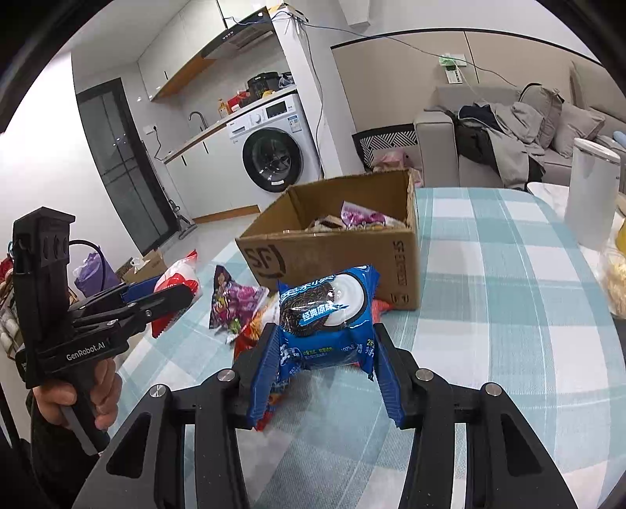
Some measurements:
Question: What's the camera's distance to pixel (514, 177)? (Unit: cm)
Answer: Close to 76.0 cm.

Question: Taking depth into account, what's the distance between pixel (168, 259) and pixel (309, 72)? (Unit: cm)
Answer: ~199.0 cm

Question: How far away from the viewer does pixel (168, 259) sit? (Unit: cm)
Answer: It's 196.8 cm away.

